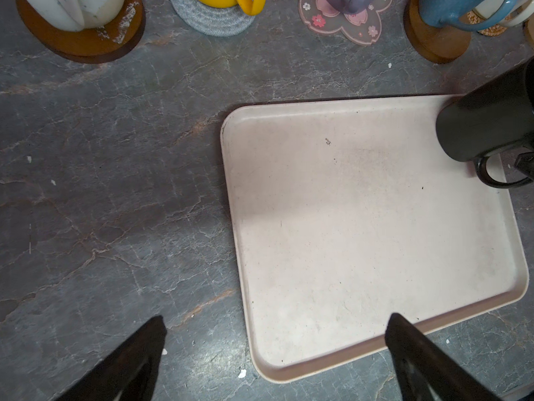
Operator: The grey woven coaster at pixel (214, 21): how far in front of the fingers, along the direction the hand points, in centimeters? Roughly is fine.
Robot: 26 centimeters from the fingertips.
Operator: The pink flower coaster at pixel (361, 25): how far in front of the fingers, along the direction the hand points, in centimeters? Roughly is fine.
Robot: 31 centimeters from the fingertips.
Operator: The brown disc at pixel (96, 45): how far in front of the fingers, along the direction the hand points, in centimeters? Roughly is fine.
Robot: 20 centimeters from the fingertips.
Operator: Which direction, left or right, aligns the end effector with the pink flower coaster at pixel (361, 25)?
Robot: It's right for the pink flower coaster at pixel (361, 25).
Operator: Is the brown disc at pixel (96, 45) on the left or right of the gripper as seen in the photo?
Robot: Left!
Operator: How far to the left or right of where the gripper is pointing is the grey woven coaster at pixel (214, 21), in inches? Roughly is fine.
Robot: Maybe 3 inches to the left.
